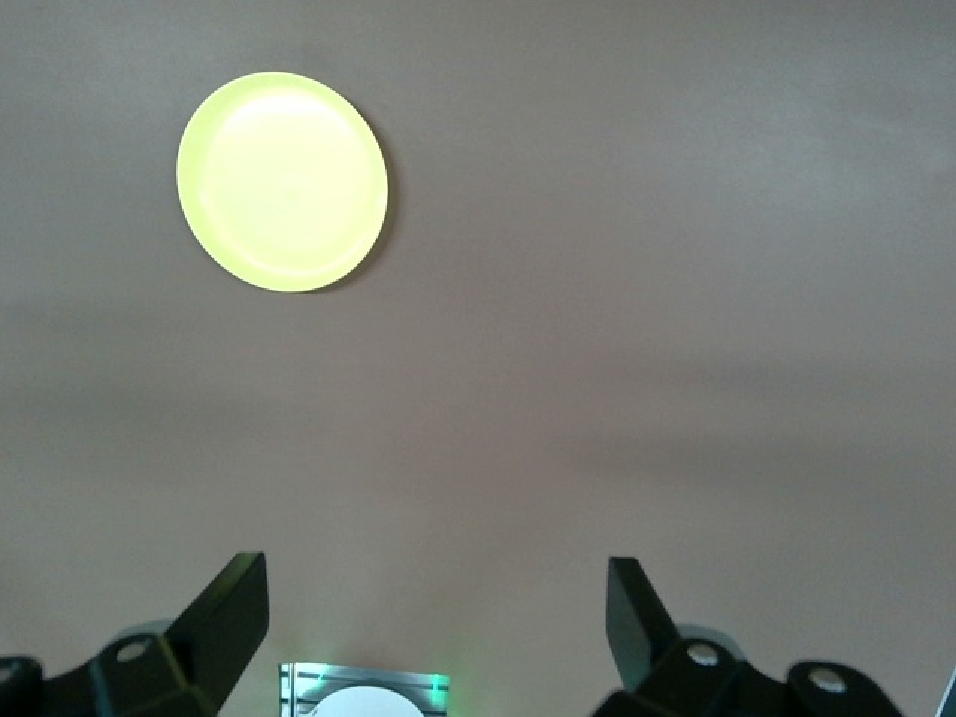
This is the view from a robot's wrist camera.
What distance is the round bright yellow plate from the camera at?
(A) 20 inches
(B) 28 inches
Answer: A
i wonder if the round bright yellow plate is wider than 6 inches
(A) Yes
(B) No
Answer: A
